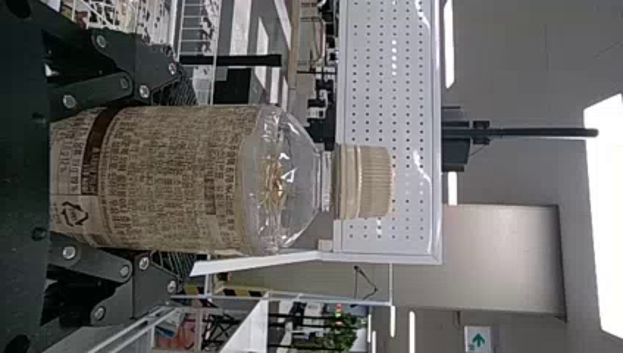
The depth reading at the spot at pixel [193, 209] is 0.108 m.
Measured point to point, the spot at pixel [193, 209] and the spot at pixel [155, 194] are 0.014 m apart.
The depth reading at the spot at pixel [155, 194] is 0.108 m.
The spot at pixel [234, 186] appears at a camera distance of 0.105 m.
